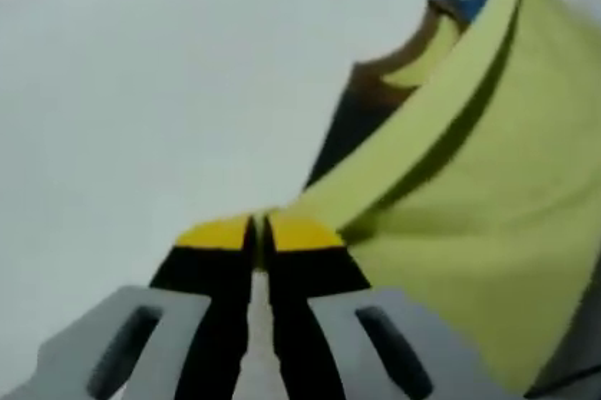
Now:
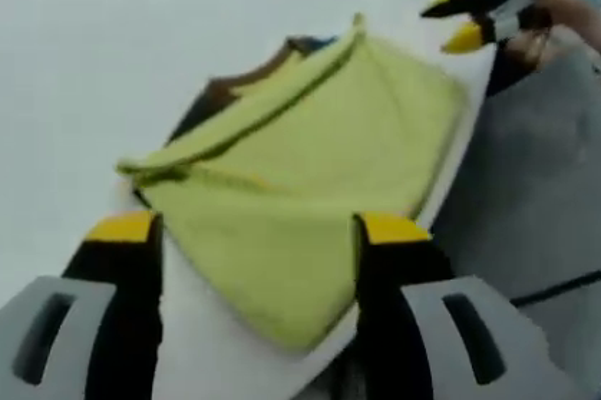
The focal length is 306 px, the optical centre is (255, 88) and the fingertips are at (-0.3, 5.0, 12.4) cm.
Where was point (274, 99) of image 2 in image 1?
[463, 87]
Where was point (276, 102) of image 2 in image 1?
[466, 92]
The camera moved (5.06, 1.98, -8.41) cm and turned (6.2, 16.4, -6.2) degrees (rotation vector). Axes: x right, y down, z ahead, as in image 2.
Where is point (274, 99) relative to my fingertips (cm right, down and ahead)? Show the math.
Match in image 1: (463, 87)
Lens distortion: too large to triangulate
Estimated depth ≈ 28.8 cm
Right of the camera = (x - centre x) * depth / focal length = (274 - 255) * 28.8 / 306 = 1.8 cm
Down from the camera = (y - centre y) * depth / focal length = (99 - 88) * 28.8 / 306 = 1.0 cm
Offset = (right, down, depth) - fingertips = (1.8, 1.0, 28.8) - (-0.3, 5.0, 12.4) = (2.1, -4.0, 16.4) cm
Would closing now pinch that exact spot? no
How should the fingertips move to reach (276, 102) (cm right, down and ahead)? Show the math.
Match in image 1: (466, 92)
Lens distortion: too large to triangulate
Estimated depth ≈ 28.4 cm
Right of the camera = (x - centre x) * depth / focal length = (276 - 255) * 28.4 / 306 = 1.9 cm
Down from the camera = (y - centre y) * depth / focal length = (102 - 88) * 28.4 / 306 = 1.3 cm
Offset = (right, down, depth) - fingertips = (1.9, 1.3, 28.4) - (-0.3, 5.0, 12.4) = (2.2, -3.7, 16.0) cm
Would closing now pinch that exact spot? no
